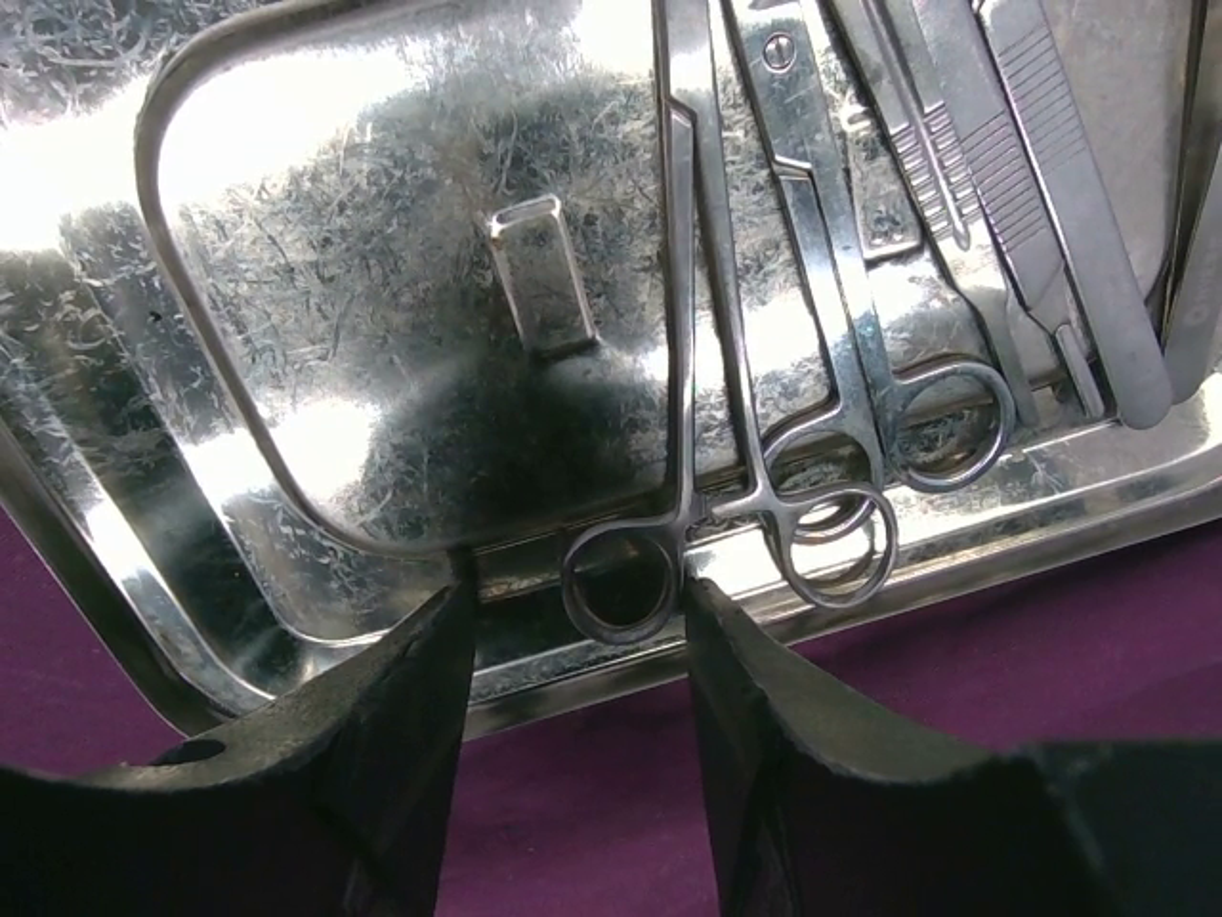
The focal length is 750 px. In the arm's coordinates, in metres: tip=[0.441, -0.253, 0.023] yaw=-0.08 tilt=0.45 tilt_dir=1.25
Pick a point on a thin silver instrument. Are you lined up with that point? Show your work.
Thin silver instrument: pixel (1024, 52)
Spot straight below the gripper: (581, 584)
Offset right in the image ≈ 0.073 m
Offset up in the image ≈ 0.095 m
Image right, in the arm's axes = (cos(yaw), sin(yaw)) = (cos(-0.08), sin(-0.08)) = (0.997, -0.080)
Image up, in the arm's axes = (-sin(yaw), cos(yaw)) = (0.080, 0.997)
Move = offset right · image right + offset up · image up = 0.073 · (0.997, -0.080) + 0.095 · (0.080, 0.997) = (0.080, 0.089) m
Target = tip + move = (0.441, -0.253) + (0.080, 0.089) = (0.521, -0.164) m
Distance to move = √(0.080² + 0.089²) = 0.120 m
Lined up (within 0.02 m)? 0.120 ≥ 0.02, so no
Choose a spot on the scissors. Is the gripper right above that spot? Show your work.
Scissors: pixel (694, 161)
Spot straight below the gripper: (581, 584)
Offset right in the image ≈ 0.019 m
Offset up in the image ≈ 0.079 m
Image right, in the arm's axes = (cos(yaw), sin(yaw)) = (cos(-0.08), sin(-0.08)) = (0.997, -0.080)
Image up, in the arm's axes = (-sin(yaw), cos(yaw)) = (0.080, 0.997)
Move = offset right · image right + offset up · image up = 0.019 · (0.997, -0.080) + 0.079 · (0.080, 0.997) = (0.025, 0.077) m
Target = tip + move = (0.441, -0.253) + (0.025, 0.077) = (0.466, -0.176) m
Distance to move = √(0.025² + 0.077²) = 0.081 m
Lined up (within 0.02 m)? 0.081 ≥ 0.02, so no
